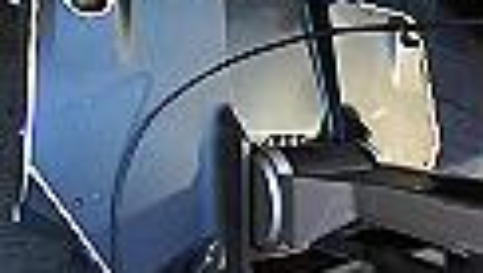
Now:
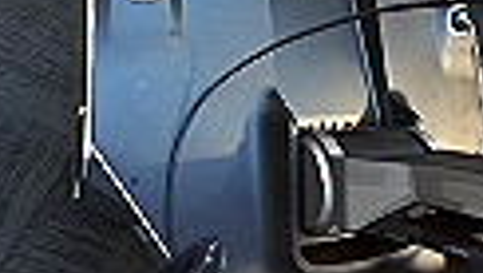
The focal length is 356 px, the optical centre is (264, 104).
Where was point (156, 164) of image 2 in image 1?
[103, 183]
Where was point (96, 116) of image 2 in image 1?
[37, 137]
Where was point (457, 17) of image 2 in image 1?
[406, 34]
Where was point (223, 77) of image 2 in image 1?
[175, 93]
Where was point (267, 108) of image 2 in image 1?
[219, 125]
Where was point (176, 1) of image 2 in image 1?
[127, 18]
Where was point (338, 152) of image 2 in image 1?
[287, 171]
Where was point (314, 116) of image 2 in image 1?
[267, 131]
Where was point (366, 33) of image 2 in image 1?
[320, 47]
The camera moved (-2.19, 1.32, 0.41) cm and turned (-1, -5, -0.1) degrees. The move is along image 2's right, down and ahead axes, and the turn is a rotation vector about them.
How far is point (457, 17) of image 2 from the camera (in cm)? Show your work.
Match in image 1: (406, 34)
Lens distortion: small
With the camera's turn undone = (406, 34) rotated by (1, 5, 0.1) degrees = (444, 25)
Disparity in x = 444 − 457 = -13 px
Pixels from centre = 444 − 264 = 180 px
Depth = (focal length × move right − pixels from centre × move ahead) / disparity = (356 × (-2.19) − 180 × 0.41) / (-13) = (-779.64 − 73.8) / (-13) = -853.44 / (-13) = 65.6 cm
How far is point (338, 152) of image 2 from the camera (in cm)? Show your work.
Match in image 1: (287, 171)
Lens distortion: small
With the camera's turn undone = (287, 171) rotated by (1, 5, 0.1) degrees = (318, 165)
Disparity in x = 318 − 338 = -20 px
Pixels from centre = 318 − 264 = 54 px
Depth = (focal length × move right − pixels from centre × move ahead) / disparity = (356 × (-2.19) − 54 × 0.41) / (-20) = (-779.64 − 22.14) / (-20) = -801.78 / (-20) = 40.1 cm
